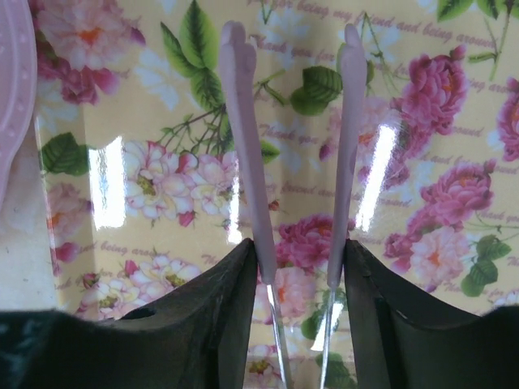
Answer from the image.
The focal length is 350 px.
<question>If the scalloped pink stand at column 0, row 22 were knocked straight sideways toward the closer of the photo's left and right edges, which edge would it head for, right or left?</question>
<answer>left</answer>
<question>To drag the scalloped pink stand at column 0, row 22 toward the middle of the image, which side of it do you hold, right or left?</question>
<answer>right</answer>
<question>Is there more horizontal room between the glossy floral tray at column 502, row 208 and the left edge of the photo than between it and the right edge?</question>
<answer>yes</answer>
